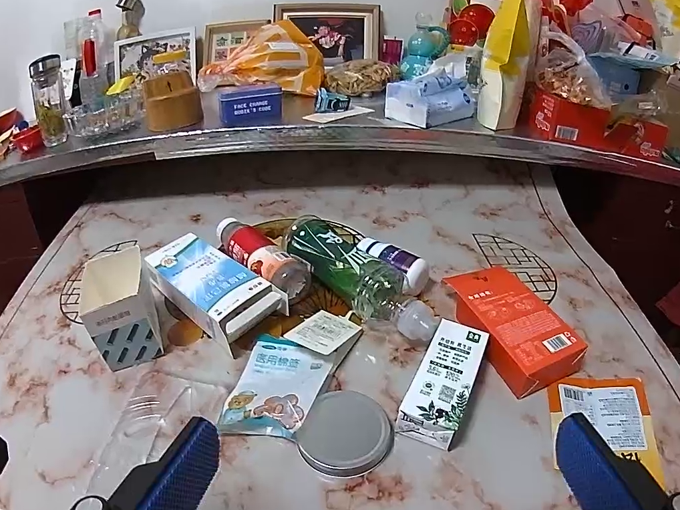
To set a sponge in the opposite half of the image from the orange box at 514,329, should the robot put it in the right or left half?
left
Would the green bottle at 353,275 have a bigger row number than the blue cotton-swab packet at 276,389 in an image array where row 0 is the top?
no
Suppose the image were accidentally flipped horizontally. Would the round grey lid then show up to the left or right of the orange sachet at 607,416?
right
